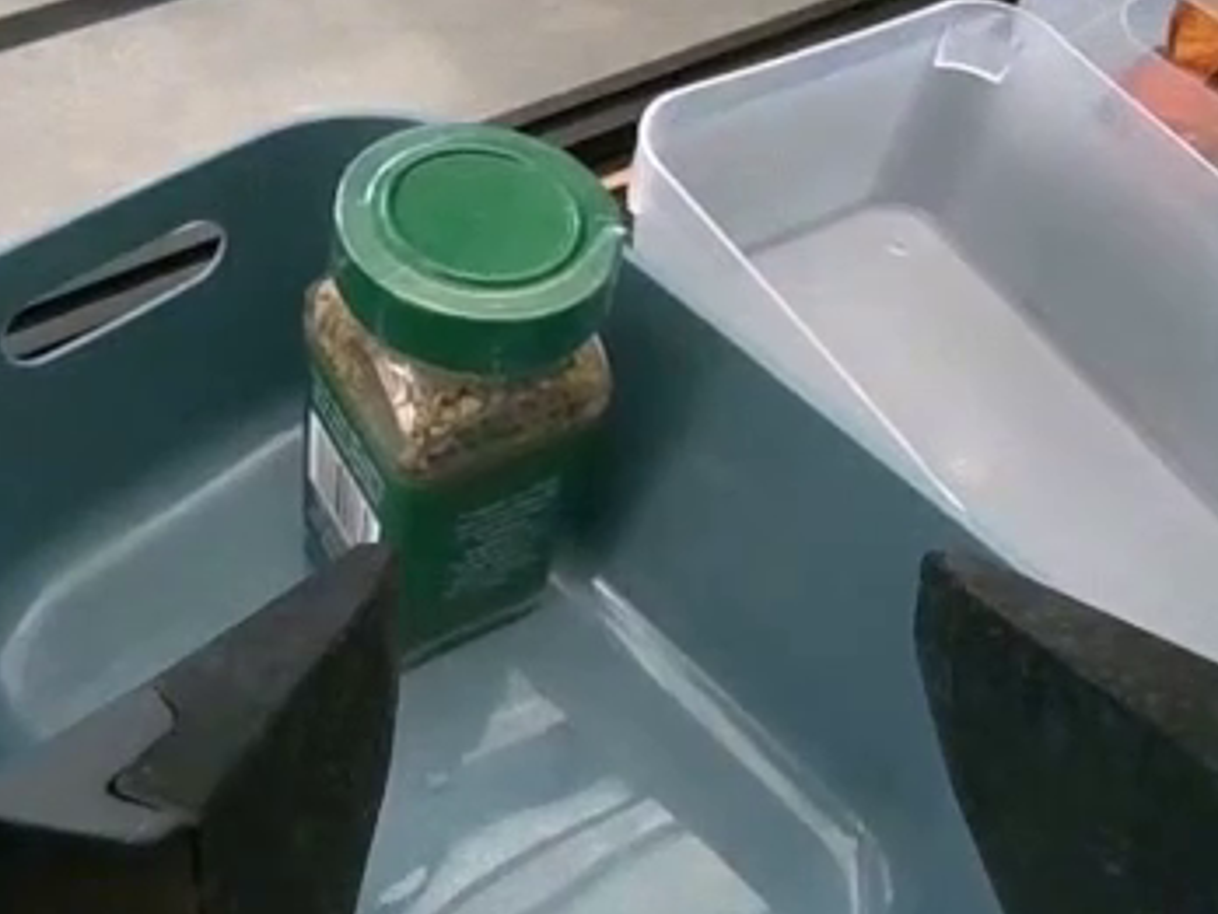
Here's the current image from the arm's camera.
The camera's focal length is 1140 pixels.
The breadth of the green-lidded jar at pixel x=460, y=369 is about 5.2 cm.
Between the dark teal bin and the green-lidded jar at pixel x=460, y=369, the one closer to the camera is the green-lidded jar.
